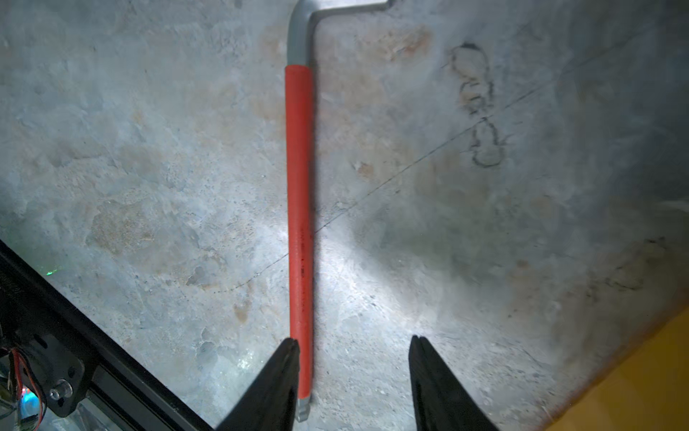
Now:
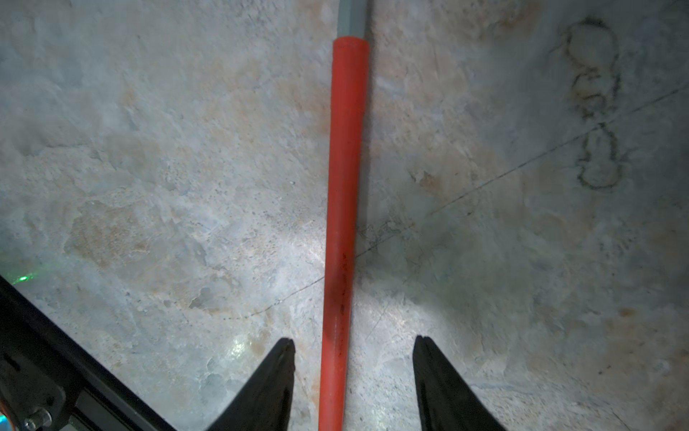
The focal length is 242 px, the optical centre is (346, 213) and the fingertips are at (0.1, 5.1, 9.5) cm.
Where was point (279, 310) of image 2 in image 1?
[257, 282]
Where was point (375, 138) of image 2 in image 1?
[323, 137]
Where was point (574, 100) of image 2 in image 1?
[463, 102]
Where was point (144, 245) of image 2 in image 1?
[149, 234]
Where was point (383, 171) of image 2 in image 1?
[331, 163]
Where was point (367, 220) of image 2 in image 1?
[321, 203]
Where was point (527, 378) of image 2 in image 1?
[454, 325]
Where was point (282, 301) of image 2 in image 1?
[259, 273]
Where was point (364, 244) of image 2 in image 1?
[320, 221]
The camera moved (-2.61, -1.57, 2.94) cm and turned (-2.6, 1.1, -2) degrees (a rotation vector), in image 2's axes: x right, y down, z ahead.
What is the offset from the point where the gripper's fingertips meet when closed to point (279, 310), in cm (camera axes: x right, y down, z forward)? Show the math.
In image 1: (257, 282)
Lens distortion: small
Without the rotation = (257, 282) rotated by (2.6, -1.1, 2) degrees = (251, 268)
Shift in y = 268 - 310 = -42 px
Pixels from centre = 268 - 213 = 55 px
Depth = (focal length * move down - pixels from centre * move ahead) / shift = (242 * (-1.57) - 55 * 2.94) / (-42) = (-379.94 - 161.7) / (-42) = -541.64 / (-42) = 12.9 cm
Right of the camera: about -3.6 cm
Down from the camera: about 4.8 cm
Offset = (right, down, depth) - fingertips = (-3.6, 4.8, 12.9) - (0.1, 5.1, 9.5) = (-3.7, -0.3, 3.4) cm
If I closed now, would that point be between the fingertips? no
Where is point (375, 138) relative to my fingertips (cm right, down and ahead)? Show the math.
In image 1: (323, 137)
Lens distortion: small
Without the rotation = (323, 137) rotated by (2.6, -1.1, 2) degrees = (321, 124)
Shift in x = 321 - 375 = -54 px
Pixels from centre = 321 - 346 = -25 px
Depth = (focal length * move right - pixels from centre * move ahead) / shift = (242 * (-2.61) - (-25) * 2.94) / (-54) = (-631.62 - (-73.5)) / (-54) = -558.12 / (-54) = 10.3 cm
Right of the camera: about 1.2 cm
Down from the camera: about -3.0 cm
Offset = (right, down, depth) - fingertips = (1.2, -3.0, 10.3) - (0.1, 5.1, 9.5) = (1.1, -8.1, 0.8) cm
If I closed now, would that point be between the fingertips? no
